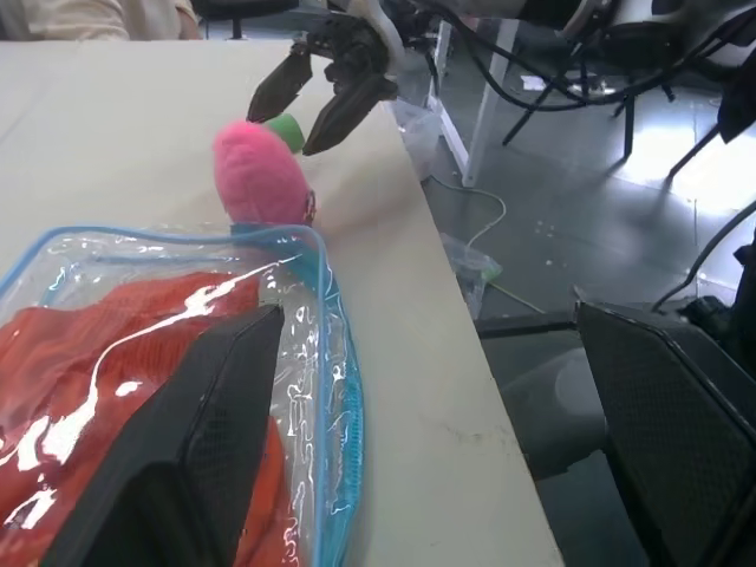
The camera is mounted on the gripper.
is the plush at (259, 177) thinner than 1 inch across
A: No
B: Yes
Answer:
A
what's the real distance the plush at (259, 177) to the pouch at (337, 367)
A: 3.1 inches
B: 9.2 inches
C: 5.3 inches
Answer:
C
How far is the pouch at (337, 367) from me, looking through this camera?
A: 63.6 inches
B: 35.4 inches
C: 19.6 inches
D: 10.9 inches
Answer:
D
